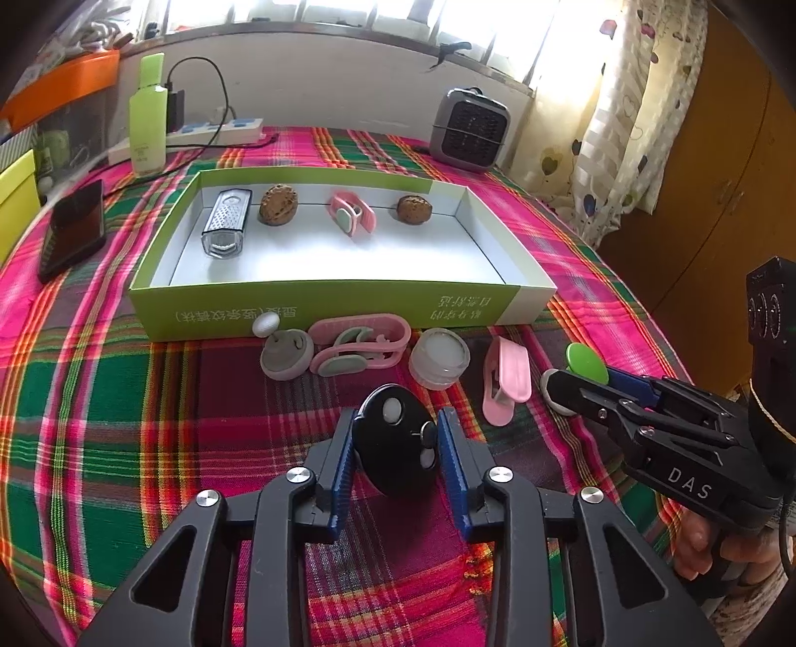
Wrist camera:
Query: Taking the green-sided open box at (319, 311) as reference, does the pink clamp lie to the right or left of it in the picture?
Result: Right
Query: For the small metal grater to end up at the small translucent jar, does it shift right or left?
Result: Right
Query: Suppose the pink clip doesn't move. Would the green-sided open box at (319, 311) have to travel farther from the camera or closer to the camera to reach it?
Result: Farther
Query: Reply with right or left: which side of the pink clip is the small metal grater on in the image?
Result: Left
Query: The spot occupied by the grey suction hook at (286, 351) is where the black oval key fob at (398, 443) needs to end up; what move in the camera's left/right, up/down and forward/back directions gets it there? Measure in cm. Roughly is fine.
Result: Left by 5 cm, up by 3 cm, forward by 2 cm
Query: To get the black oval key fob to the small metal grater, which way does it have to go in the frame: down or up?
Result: Up
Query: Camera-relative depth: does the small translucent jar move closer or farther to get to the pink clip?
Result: Farther
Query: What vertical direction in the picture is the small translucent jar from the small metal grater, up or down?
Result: Down
